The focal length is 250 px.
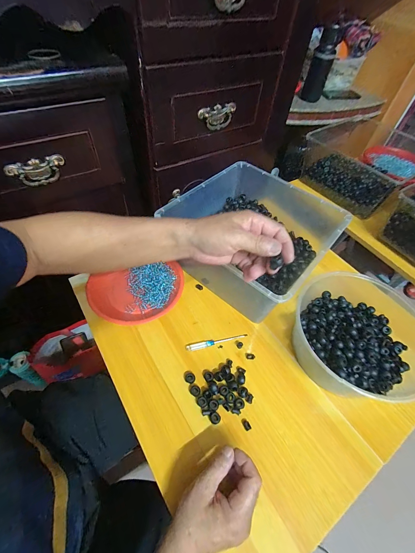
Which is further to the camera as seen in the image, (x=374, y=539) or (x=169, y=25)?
(x=374, y=539)

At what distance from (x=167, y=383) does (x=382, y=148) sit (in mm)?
1264

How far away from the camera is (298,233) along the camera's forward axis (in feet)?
2.10

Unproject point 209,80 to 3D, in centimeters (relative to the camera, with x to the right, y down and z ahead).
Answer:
(0.5, -36.9, 47.3)

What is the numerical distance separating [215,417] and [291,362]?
18.0 centimetres

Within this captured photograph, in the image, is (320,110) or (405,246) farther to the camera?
(320,110)

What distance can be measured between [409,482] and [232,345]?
3.984 ft

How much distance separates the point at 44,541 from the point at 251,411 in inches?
12.12

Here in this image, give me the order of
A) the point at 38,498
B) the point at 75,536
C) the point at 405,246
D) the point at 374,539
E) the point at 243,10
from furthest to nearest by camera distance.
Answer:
the point at 374,539 → the point at 405,246 → the point at 243,10 → the point at 75,536 → the point at 38,498

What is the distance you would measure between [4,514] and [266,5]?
0.80 m

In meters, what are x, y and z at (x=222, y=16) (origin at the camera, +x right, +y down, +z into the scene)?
(0.025, -0.424, 0.410)

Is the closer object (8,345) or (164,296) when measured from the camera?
(164,296)

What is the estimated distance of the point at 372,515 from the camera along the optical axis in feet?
3.31

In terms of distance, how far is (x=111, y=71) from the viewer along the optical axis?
0.39 metres

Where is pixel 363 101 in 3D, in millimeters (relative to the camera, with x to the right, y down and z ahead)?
(764, -855, 1232)

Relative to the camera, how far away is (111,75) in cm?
39.8

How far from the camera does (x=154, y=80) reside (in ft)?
1.41

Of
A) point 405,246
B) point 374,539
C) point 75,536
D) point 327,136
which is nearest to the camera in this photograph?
point 75,536

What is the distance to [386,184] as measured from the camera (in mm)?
796

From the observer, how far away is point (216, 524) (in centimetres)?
29.2

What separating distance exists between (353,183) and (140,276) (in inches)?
29.74

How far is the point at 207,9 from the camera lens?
39.3 centimetres

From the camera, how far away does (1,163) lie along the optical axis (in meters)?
0.41
